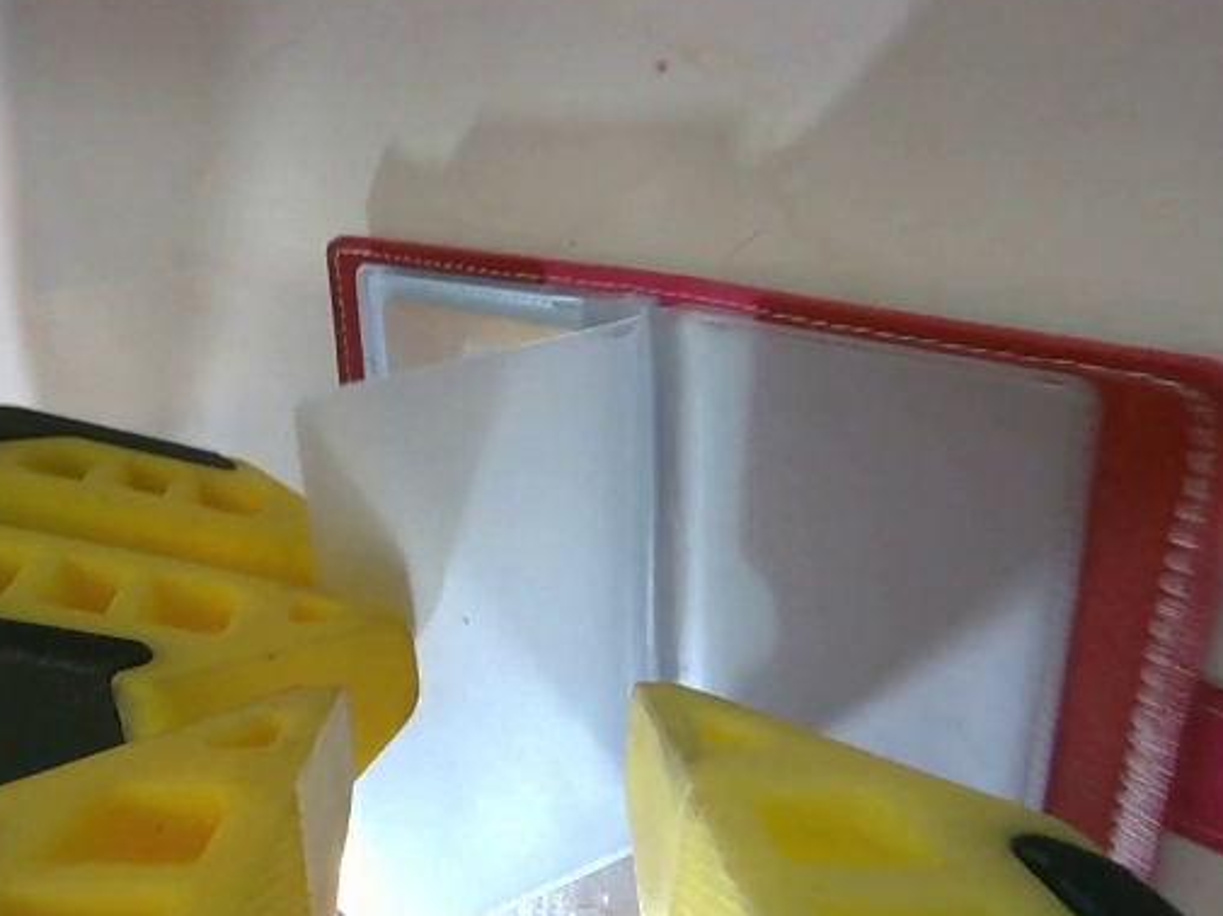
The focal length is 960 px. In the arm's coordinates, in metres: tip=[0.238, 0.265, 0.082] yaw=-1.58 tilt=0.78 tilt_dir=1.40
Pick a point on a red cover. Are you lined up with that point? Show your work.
Red cover: pixel (1173, 410)
Spot straight below the gripper: (820, 506)
Gap right in the image ~ 0.040 m
Gap up in the image ~ 0.028 m
Image right, in the arm's axes = (cos(yaw), sin(yaw)) = (cos(-1.58), sin(-1.58)) = (-0.009, -1.000)
Image up, in the arm's axes = (-sin(yaw), cos(yaw)) = (1.000, -0.009)
Move = gap right * image right + gap up * image up = 0.040 * (-0.009, -1.000) + 0.028 * (1.000, -0.009) = (0.028, -0.040) m
Target = tip + move = (0.238, 0.265) + (0.028, -0.040) = (0.266, 0.225) m
Length of the move = sqrt(0.028**2 + (-0.040)**2) = 0.049 m
Lined up (within 0.02 m)? 0.049 >= 0.02, so no
